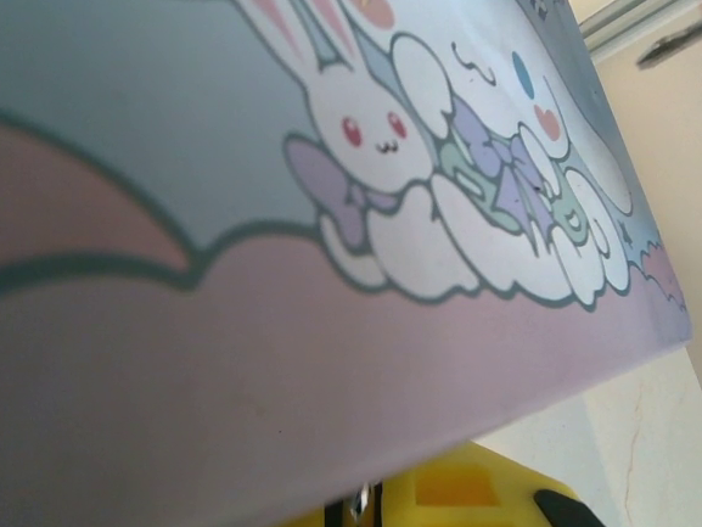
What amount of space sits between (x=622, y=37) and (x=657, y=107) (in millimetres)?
97

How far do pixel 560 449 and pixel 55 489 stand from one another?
21.7cm

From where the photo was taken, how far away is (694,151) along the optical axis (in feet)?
1.648

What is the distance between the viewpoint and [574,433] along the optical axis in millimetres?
219

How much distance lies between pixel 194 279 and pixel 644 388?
0.357 metres

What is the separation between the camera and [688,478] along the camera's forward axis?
313mm

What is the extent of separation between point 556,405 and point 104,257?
0.224 metres

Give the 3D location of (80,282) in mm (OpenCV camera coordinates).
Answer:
(-16, 1, 27)

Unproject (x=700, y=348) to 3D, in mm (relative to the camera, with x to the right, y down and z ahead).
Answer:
(350, 85, 479)

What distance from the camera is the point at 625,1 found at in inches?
21.21

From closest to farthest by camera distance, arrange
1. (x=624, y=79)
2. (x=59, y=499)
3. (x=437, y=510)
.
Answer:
(x=59, y=499) → (x=437, y=510) → (x=624, y=79)

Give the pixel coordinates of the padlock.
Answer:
(360, 505)

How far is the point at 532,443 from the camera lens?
0.189m

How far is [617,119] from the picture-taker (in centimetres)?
55.8

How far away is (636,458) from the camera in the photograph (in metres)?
0.263

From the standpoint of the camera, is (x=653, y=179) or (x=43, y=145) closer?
(x=43, y=145)

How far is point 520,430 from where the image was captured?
7.31 inches

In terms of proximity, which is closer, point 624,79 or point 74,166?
point 74,166
